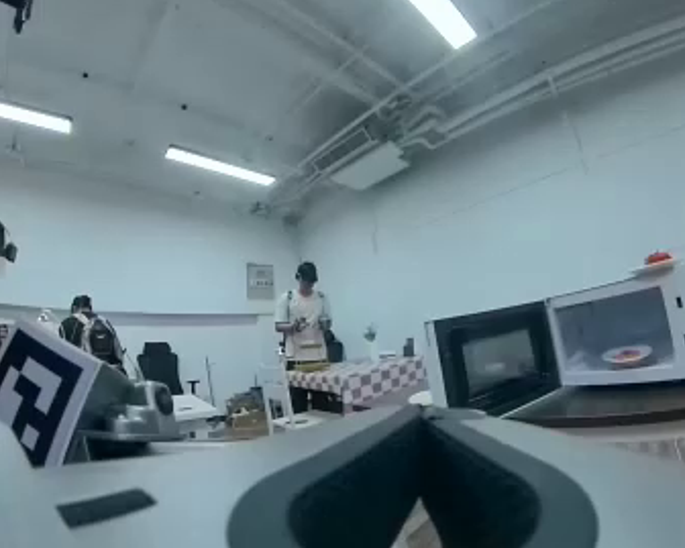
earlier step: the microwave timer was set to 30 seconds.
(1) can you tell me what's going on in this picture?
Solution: a gripper points into a room where an open microwave sits on the right, and two people stand in the background near a checkered table.
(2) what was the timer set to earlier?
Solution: it was set to 30 seconds.
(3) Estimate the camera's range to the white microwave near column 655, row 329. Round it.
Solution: Around 0.6 metres.
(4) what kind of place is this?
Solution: it's an indoor room with plain pale walls and exposed pipes along the ceiling, like a workshop or lab.
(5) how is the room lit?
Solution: it's lit by long, bright light fixtures on the ceiling.
